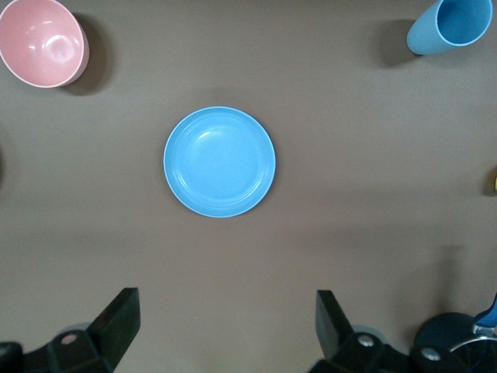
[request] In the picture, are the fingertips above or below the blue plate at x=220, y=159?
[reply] The fingertips appear below the blue plate at x=220, y=159 in the picture.
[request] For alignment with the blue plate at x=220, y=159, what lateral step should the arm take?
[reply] Close to 4.1 cm left.
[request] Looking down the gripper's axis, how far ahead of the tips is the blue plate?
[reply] Looks like 40.0 cm.
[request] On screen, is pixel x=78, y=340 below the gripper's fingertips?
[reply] Yes.
